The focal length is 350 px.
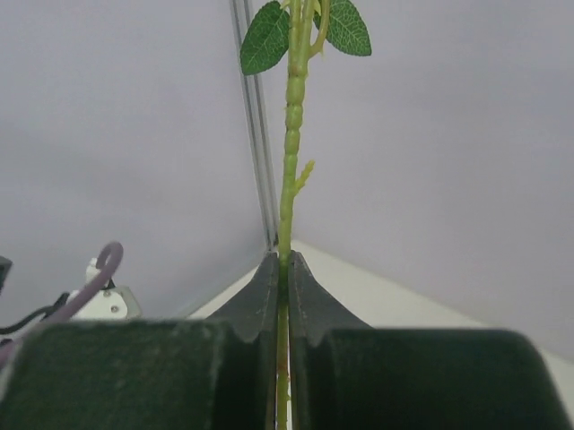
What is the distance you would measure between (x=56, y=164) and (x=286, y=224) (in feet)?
1.580

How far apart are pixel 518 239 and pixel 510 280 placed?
0.075m

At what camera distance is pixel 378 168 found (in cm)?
59.3

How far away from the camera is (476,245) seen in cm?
53.8

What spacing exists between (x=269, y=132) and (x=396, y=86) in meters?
0.292

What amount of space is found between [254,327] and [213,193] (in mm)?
654

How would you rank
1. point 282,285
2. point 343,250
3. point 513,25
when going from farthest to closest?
point 343,250, point 513,25, point 282,285

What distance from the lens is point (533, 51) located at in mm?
386

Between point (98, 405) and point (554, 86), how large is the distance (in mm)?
504

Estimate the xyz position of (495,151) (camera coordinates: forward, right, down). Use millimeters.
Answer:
(458, 274, -90)

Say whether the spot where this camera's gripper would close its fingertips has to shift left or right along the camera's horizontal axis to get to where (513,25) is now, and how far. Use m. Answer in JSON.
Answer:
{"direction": "right", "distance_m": 0.253}

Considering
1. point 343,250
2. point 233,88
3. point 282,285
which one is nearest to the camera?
point 282,285

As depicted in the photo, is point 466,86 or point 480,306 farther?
point 480,306

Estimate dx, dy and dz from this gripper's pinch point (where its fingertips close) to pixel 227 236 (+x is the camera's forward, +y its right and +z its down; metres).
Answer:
(0.624, -0.133, 0.018)

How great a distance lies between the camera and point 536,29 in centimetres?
37.7

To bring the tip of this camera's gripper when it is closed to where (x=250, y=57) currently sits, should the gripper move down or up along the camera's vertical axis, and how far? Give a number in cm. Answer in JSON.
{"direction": "up", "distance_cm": 7.7}

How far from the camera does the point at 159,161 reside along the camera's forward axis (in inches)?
23.48

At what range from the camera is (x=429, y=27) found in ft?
1.455

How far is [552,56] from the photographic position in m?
0.378

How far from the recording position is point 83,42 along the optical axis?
1.513ft

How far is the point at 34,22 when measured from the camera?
0.420m

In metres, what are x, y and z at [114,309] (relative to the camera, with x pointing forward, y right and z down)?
(0.289, -0.145, 0.075)

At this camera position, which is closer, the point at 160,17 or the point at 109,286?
the point at 109,286

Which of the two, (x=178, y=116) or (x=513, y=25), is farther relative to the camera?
(x=178, y=116)

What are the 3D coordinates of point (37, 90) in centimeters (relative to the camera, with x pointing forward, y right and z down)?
(44.1, -32.0, -16.4)

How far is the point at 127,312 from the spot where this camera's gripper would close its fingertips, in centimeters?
20.7

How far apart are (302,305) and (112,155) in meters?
0.538
